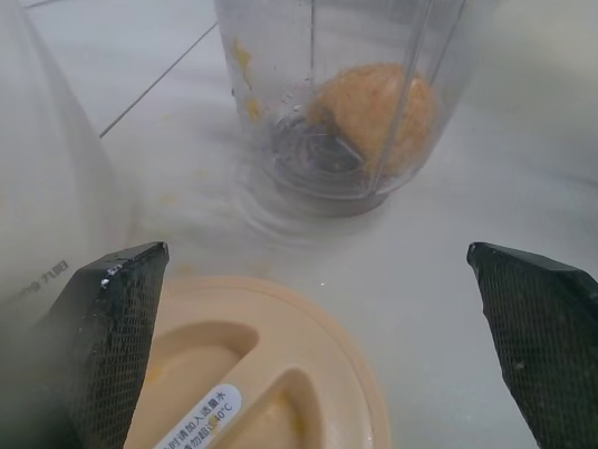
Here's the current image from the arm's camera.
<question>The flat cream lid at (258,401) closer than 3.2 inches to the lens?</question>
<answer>no</answer>
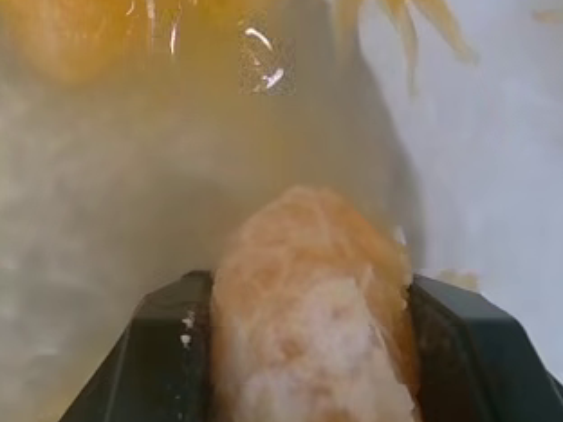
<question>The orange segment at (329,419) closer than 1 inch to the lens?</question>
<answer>no</answer>
